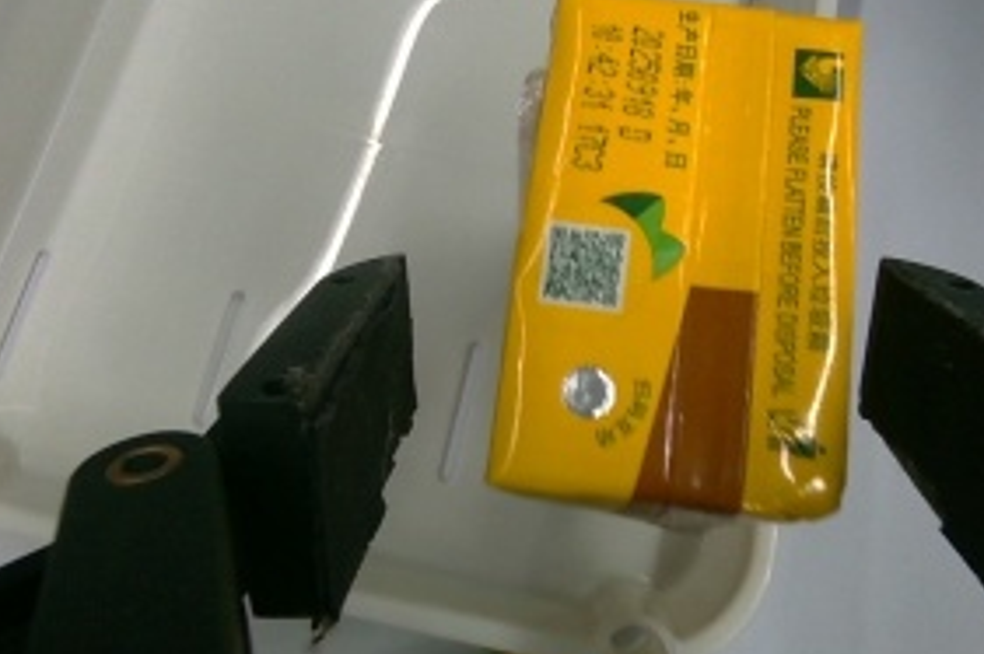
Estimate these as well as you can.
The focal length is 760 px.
[INFO] grip width for the yellow carton (m): 0.040
[INFO] distance the yellow carton at pixel (681, 313) to the white tray at pixel (169, 148) (m): 0.178
[INFO] depth of the yellow carton (m): 0.089
[INFO] the white tray depth (from camera) (m): 0.210
